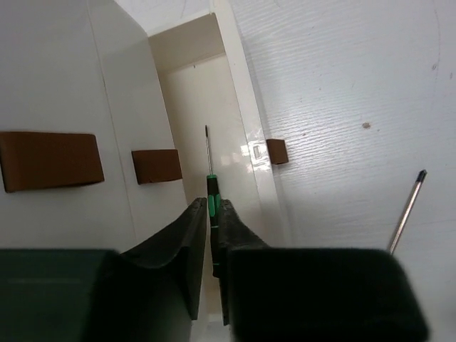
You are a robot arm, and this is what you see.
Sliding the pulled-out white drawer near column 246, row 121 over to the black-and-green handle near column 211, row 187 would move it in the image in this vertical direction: down.
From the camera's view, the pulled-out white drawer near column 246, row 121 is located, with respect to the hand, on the right.
